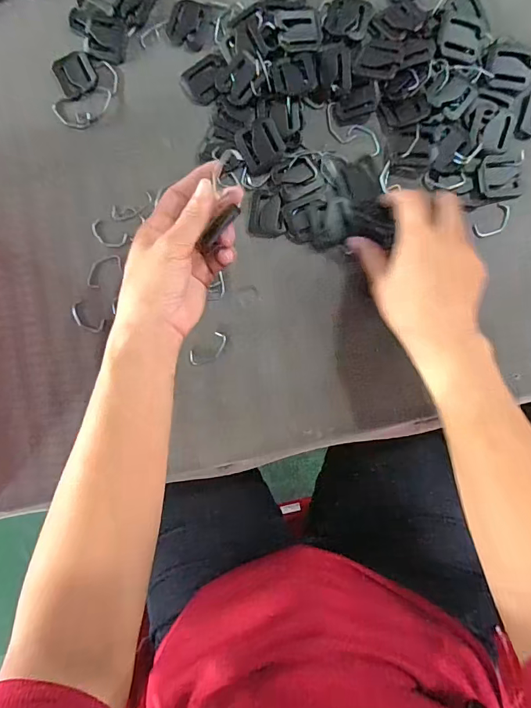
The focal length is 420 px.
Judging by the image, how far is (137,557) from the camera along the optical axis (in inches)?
10.90

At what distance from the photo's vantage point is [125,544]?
0.27 meters

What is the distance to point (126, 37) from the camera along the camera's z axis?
1.246 ft

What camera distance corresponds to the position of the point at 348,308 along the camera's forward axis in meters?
0.36

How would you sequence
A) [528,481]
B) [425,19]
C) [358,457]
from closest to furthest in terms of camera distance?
[528,481]
[425,19]
[358,457]

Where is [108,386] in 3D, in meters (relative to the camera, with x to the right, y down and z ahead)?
(-0.101, 0.021, 0.272)

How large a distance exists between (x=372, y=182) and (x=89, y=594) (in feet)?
1.19

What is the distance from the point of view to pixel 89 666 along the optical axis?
0.24 metres

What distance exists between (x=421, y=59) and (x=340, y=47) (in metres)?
0.07

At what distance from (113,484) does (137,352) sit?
85 millimetres

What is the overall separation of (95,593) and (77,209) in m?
0.31

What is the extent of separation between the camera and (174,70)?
0.38 metres

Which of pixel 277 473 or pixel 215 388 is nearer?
pixel 215 388

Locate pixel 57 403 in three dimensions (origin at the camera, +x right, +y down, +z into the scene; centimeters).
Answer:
(-18.6, 4.4, 37.7)

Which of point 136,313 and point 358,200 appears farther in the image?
point 358,200

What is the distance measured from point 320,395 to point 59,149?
12.62 inches

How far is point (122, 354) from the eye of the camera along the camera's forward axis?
0.27 m

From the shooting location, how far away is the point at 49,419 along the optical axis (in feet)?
1.23

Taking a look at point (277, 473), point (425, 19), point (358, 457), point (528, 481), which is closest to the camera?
point (528, 481)

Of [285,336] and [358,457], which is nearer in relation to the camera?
[285,336]

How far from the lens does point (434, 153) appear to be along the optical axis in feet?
1.14

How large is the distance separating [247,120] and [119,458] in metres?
0.29

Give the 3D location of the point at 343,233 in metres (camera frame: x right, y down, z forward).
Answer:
(0.066, -0.102, 0.359)
